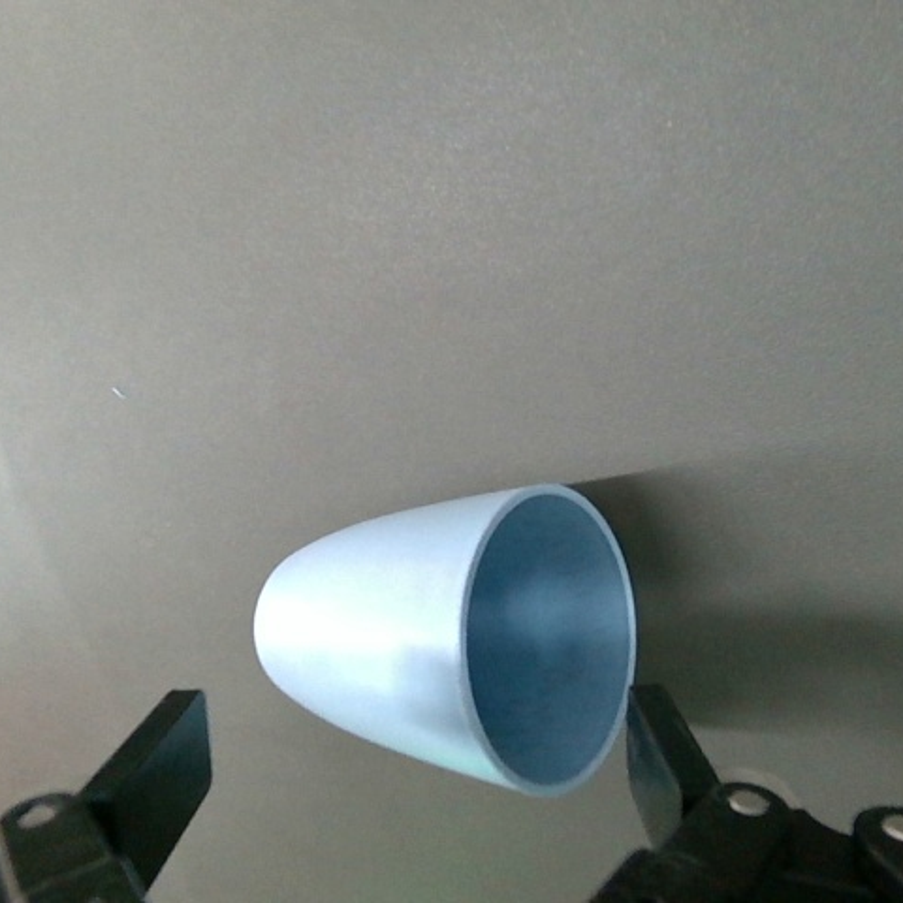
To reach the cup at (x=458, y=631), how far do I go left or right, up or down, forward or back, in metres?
In the tool frame, the cup at (x=458, y=631) is offset from the fingertips by 0.008m to the right, 0.026m up and 0.005m back.
